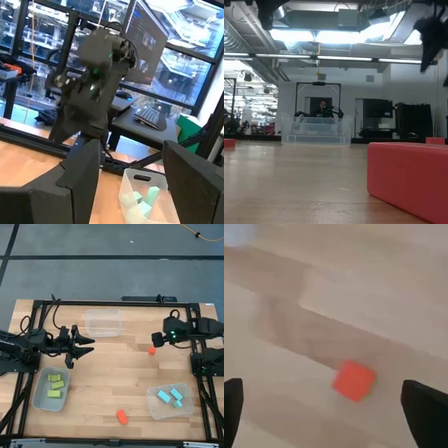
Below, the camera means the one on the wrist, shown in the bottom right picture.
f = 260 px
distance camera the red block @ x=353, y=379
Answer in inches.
10.1 inches.
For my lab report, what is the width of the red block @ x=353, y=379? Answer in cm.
3.7 centimeters.
